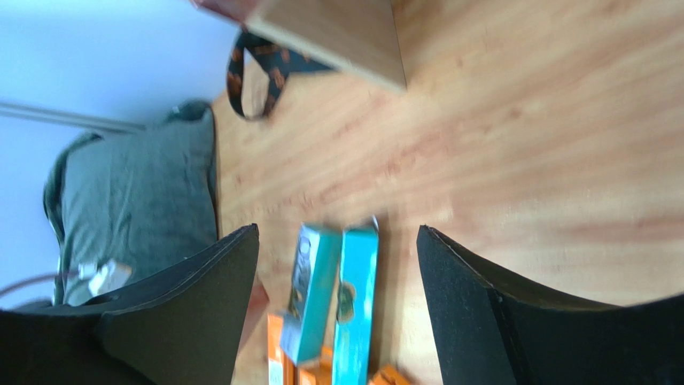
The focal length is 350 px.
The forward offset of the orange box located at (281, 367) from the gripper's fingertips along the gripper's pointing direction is 41 mm.
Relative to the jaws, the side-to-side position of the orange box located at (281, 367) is 83 mm to the left.
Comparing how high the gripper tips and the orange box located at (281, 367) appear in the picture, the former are higher.
